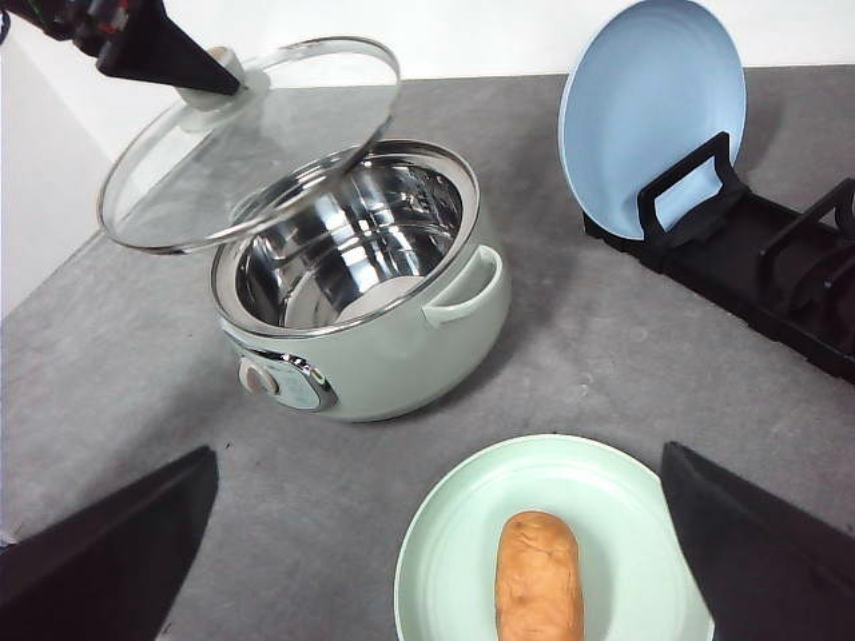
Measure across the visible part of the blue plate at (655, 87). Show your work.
Actual size ≈ 18.9 cm
Opposite edges: (568, 179), (730, 40)
Size in pixels = √((730 − 568)² + (179 − 40)²) = 213 px
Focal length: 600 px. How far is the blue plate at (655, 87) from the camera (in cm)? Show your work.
Depth = focal length × actual size ÷ size in pixels = 600 × 18.9 ÷ 213 = 53.2 cm
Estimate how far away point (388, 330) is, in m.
0.434
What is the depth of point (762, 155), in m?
0.611
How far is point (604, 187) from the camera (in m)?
0.544
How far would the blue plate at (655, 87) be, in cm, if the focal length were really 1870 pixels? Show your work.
Depth = focal length × actual size ÷ size in pixels = 1870 × 18.9 ÷ 213 = 165.9 cm
